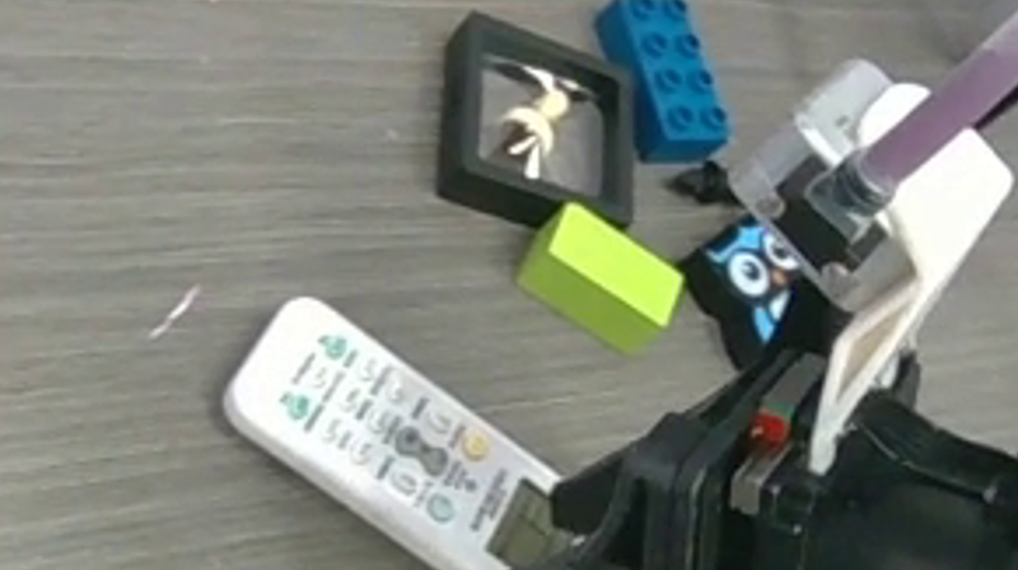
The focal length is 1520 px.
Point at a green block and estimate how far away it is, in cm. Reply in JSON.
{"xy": [592, 271], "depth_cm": 51.6}
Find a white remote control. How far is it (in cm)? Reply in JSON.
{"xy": [337, 407], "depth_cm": 45.7}
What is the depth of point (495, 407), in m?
0.51
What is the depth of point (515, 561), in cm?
46.7
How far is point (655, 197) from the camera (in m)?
0.57
